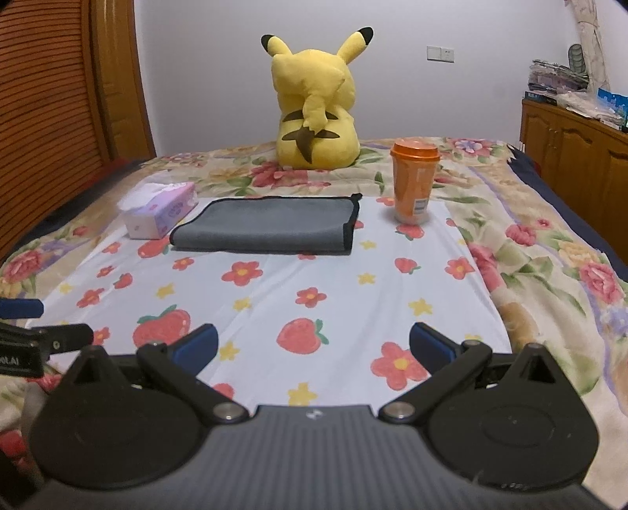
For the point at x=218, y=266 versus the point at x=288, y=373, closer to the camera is the point at x=288, y=373.
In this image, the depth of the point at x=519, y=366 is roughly 2.6 inches.
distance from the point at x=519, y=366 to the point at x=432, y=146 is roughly 16.7 inches
